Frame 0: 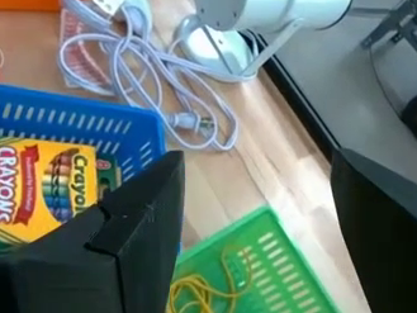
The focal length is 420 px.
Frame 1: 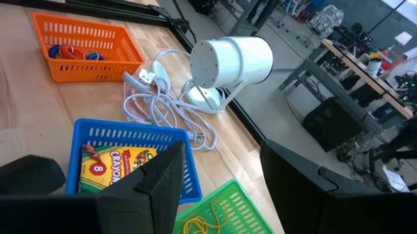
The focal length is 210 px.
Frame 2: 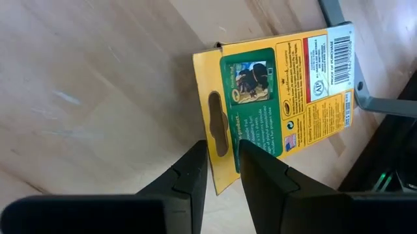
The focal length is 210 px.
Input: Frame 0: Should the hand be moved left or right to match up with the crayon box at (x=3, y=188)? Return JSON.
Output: {"answer": "left"}
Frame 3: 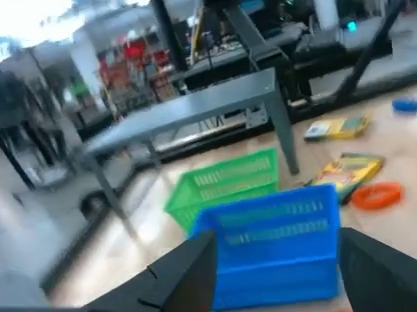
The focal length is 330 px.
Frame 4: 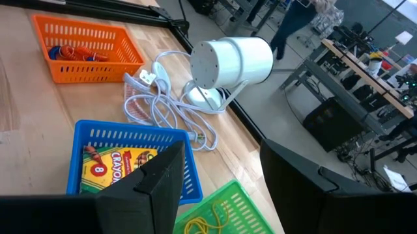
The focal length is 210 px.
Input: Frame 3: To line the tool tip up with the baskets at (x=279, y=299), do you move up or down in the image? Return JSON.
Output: {"answer": "down"}
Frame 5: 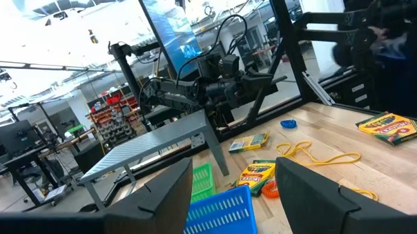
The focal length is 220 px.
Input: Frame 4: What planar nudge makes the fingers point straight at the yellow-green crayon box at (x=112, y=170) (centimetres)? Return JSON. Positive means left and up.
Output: {"left_cm": 12.8, "up_cm": -9.9}
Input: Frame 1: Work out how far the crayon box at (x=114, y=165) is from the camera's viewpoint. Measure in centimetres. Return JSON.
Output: {"answer_cm": 26.5}
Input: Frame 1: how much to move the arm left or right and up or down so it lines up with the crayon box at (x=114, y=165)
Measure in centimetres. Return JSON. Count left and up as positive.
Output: {"left_cm": 12.8, "up_cm": -9.5}
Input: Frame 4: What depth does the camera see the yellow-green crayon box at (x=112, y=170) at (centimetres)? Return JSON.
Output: {"answer_cm": 26.0}
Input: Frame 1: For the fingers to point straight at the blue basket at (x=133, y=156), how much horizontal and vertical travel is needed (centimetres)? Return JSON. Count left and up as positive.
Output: {"left_cm": 11.1, "up_cm": -9.6}
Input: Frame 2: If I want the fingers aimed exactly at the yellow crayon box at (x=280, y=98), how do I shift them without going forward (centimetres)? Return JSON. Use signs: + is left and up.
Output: {"left_cm": -2.7, "up_cm": 2.5}
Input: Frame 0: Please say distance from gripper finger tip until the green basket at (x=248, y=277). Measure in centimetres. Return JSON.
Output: {"answer_cm": 25.8}
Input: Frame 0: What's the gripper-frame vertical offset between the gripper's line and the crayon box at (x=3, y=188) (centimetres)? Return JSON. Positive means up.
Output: {"up_cm": -7.8}
